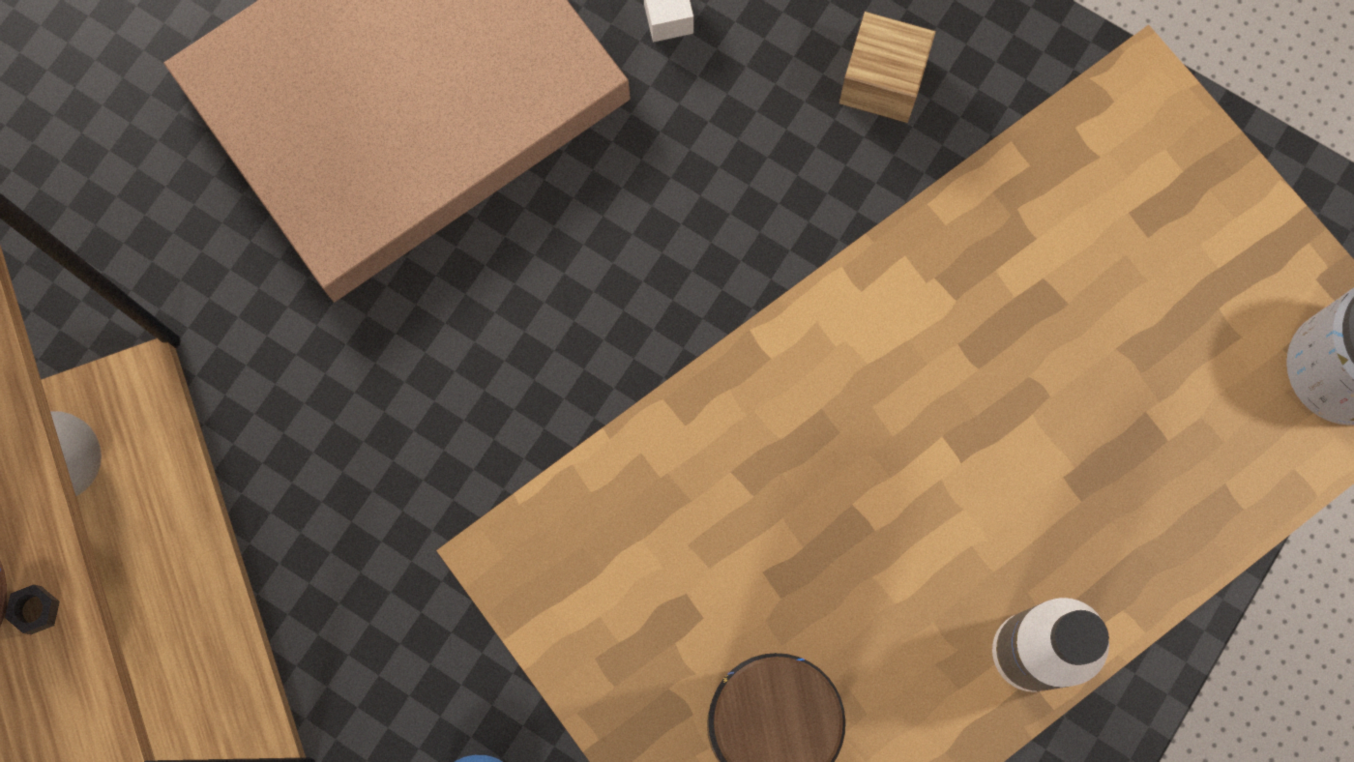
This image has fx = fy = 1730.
The depth of the cube near [886, 67] is 1139 mm.
Seen from the camera, the surface at [830, 524] lies at a depth of 1124 mm.
distance from the surface at [781, 570] to the box near [392, 113] is roughly 395 mm
The range from the camera to the box near [392, 113] is 1148 mm.
The jar near [776, 713] and the nut near [19, 602] sit about 401 mm from each other.
From the lens, the jar near [776, 713] is about 956 mm away.
Comparing how far the surface at [183, 691] and the nut near [19, 602] are from the camera, the nearer is the nut near [19, 602].
